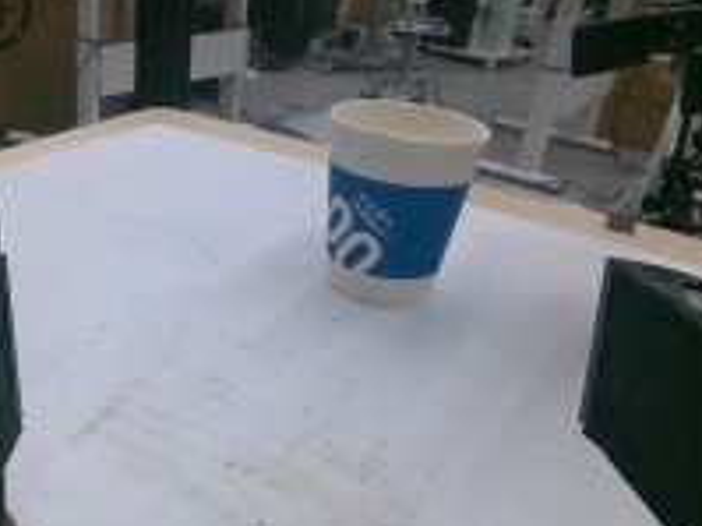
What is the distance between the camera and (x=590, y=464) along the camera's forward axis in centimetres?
31.3

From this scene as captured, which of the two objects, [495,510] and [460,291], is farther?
[460,291]

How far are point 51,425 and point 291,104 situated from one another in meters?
3.191

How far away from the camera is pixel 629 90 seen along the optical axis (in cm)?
334.9

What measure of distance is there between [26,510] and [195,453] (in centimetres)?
6.5

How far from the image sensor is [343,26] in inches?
186.64

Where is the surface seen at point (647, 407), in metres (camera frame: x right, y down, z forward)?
(0.035, 0.018, 0.098)

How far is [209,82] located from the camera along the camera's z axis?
10.116 feet

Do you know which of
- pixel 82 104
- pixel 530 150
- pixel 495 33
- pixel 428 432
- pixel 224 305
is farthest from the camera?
pixel 495 33

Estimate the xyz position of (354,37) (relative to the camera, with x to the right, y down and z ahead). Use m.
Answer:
(0.001, -1.323, 4.601)

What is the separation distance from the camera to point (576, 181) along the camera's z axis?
9.621ft

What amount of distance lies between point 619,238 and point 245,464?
37.2cm

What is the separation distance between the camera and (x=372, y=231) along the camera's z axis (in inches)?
15.22

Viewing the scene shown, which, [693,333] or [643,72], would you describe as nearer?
[693,333]

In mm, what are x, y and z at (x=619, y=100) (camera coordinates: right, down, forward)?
(1081, -665, 3378)

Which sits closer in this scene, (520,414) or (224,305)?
(520,414)

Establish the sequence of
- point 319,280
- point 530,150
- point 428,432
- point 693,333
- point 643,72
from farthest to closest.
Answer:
point 643,72 → point 530,150 → point 319,280 → point 428,432 → point 693,333

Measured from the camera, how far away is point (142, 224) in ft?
1.505

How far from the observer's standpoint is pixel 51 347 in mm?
322

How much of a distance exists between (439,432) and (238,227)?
8.40 inches

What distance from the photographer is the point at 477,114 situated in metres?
3.652

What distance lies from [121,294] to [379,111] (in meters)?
0.167

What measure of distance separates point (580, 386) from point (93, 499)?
8.87 inches
